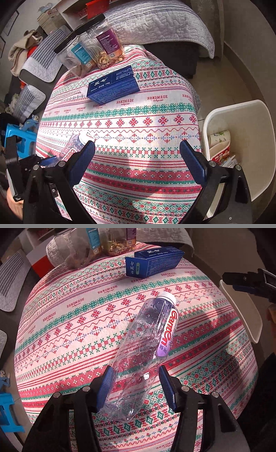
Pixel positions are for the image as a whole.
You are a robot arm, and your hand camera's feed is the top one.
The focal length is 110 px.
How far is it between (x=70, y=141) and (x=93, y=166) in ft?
0.343

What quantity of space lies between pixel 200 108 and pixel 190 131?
1.063 feet

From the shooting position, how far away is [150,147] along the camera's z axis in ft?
0.581

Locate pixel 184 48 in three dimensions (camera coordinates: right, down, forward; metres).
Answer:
(0.174, -0.242, 0.316)

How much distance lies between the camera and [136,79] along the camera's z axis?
25.0 cm

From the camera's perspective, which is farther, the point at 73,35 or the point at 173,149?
the point at 73,35

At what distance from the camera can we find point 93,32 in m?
0.196

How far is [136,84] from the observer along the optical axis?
0.664 feet

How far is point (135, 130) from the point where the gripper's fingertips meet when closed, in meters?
0.070

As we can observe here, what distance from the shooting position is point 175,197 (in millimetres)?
127

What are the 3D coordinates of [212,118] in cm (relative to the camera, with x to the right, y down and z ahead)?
(14.0, 1.2, 16.5)

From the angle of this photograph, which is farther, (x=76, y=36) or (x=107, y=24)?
(x=76, y=36)

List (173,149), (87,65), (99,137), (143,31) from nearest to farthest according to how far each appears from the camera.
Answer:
(173,149)
(99,137)
(143,31)
(87,65)

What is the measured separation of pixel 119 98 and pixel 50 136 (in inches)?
11.85

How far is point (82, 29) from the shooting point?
179 millimetres

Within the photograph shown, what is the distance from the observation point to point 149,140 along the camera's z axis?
183 mm

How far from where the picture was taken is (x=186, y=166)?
0.144 metres

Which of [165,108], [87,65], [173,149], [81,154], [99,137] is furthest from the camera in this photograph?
[87,65]

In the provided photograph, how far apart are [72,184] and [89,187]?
0.580 feet

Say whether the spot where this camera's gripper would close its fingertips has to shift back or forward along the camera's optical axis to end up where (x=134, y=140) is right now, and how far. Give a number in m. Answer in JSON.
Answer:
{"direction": "forward", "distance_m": 0.063}

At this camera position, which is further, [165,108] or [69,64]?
[69,64]

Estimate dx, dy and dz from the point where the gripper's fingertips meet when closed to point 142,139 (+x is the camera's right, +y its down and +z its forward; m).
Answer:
(0.007, 0.012, 0.059)

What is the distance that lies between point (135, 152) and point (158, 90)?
130mm

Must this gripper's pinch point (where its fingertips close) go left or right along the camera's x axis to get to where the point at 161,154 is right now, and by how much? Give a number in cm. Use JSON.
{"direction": "right", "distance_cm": 3.8}

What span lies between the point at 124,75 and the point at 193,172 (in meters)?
0.182

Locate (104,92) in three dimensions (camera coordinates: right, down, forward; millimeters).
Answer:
(-67, -41, 203)

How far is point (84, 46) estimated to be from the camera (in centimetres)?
23.0
